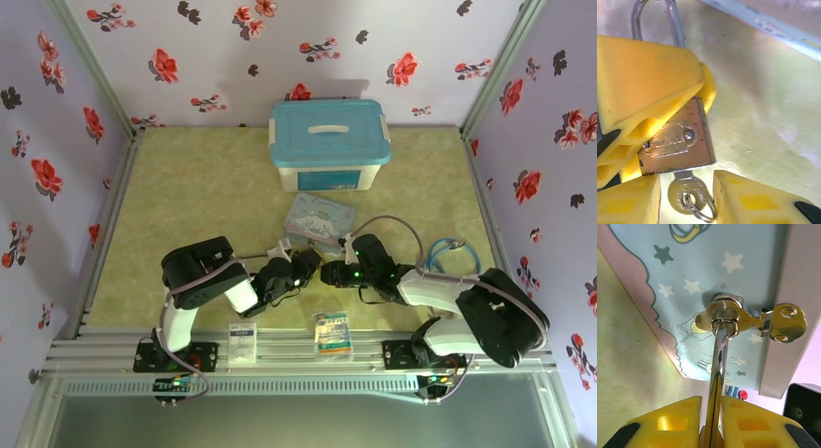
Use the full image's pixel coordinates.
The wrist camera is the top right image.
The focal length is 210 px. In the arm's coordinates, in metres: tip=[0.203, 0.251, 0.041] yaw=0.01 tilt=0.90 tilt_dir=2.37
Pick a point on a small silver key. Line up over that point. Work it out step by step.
Small silver key: pixel (687, 195)
Going straight down, the gripper lands at: (686, 181)
Gap right in the picture ≈ 0.006 m
Gap up in the picture ≈ -0.003 m
Picture right, in the arm's axes = (cos(yaw), sin(yaw)) = (cos(0.01), sin(0.01)) = (1.000, 0.010)
Picture up, in the arm's axes = (-sin(yaw), cos(yaw)) = (-0.010, 1.000)
Move = gap right × picture right + gap up × picture up = 0.006 × (1.000, 0.010) + (-0.003) × (-0.010, 1.000) = (0.006, -0.003) m
New position = tip + move = (0.203, 0.251) + (0.006, -0.003) = (0.209, 0.248) m
Length of the move = √(0.006² + (-0.003)²) = 0.007 m
Lined up to begin with (within 0.02 m)? 0.007 < 0.02, so yes
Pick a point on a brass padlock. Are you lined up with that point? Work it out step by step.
Brass padlock: pixel (678, 136)
Going straight down, the gripper lands at: (686, 181)
Gap right in the picture ≈ 0.011 m (measured in the arm's xy plane; from this camera angle, the point appears left of the landing spot)
Gap up in the picture ≈ 0.020 m
Picture right, in the arm's axes = (cos(yaw), sin(yaw)) = (cos(0.01), sin(0.01)) = (1.000, 0.010)
Picture up, in the arm's axes = (-sin(yaw), cos(yaw)) = (-0.010, 1.000)
Move = gap right × picture right + gap up × picture up = 0.011 × (1.000, 0.010) + 0.020 × (-0.010, 1.000) = (0.011, 0.020) m
New position = tip + move = (0.203, 0.251) + (0.011, 0.020) = (0.214, 0.271) m
Length of the move = √(0.011² + 0.020²) = 0.023 m
Lined up (within 0.02 m)? 0.023 ≥ 0.02, so no
